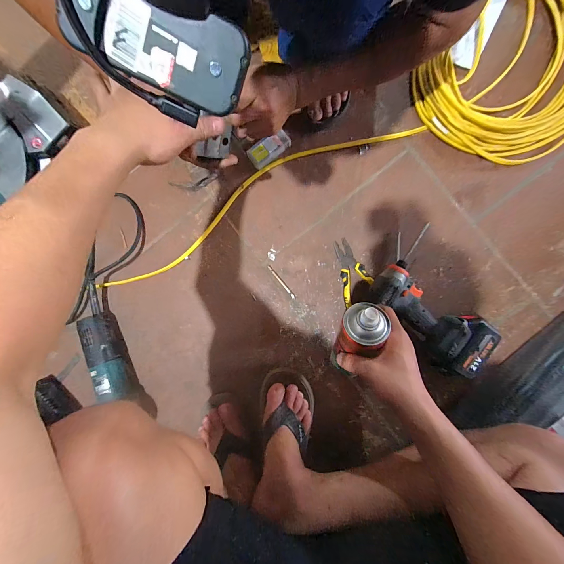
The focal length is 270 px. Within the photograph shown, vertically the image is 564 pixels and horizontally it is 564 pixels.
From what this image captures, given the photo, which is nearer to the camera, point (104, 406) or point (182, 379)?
point (104, 406)

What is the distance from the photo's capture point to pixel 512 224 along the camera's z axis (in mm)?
557

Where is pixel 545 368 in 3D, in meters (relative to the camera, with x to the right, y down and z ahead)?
(0.462, 0.152, 0.467)

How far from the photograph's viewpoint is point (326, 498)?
430 mm

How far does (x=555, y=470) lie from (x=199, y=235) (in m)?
0.696

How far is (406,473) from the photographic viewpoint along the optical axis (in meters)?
0.417

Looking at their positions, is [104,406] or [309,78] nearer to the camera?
[104,406]

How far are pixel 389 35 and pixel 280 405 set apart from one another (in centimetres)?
62.2

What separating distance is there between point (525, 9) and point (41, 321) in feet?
3.227

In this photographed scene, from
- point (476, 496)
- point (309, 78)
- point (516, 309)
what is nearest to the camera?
point (476, 496)

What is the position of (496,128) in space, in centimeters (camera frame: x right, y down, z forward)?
(42.0, -30.1, 52.2)

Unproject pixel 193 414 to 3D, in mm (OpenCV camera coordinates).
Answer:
(-194, 292, 586)

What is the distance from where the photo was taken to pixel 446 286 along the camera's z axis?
562 mm

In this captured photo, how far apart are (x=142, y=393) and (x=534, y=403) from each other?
2.532ft

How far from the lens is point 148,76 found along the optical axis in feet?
0.537

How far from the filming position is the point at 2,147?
58.7 centimetres

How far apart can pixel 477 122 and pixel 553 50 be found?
223 millimetres

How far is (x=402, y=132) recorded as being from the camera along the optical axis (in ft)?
1.878

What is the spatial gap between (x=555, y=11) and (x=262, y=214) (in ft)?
2.369

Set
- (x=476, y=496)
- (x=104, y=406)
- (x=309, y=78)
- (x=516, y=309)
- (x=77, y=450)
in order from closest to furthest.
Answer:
(x=77, y=450) → (x=104, y=406) → (x=476, y=496) → (x=309, y=78) → (x=516, y=309)

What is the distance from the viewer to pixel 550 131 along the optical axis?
522 millimetres

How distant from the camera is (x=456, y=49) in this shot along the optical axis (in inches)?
22.83

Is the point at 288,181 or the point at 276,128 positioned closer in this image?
the point at 276,128
